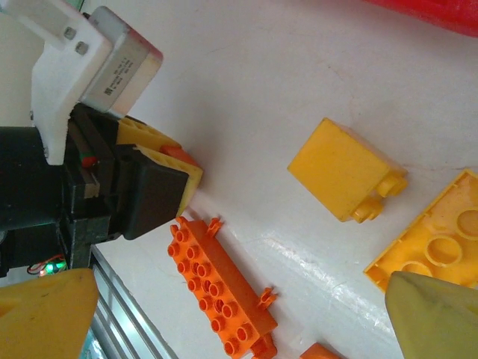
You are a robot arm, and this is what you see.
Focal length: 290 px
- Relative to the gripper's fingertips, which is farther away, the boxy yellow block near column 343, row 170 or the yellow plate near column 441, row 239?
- The yellow plate
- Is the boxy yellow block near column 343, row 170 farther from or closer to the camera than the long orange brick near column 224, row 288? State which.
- Closer
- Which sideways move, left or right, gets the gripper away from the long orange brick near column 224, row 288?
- Right
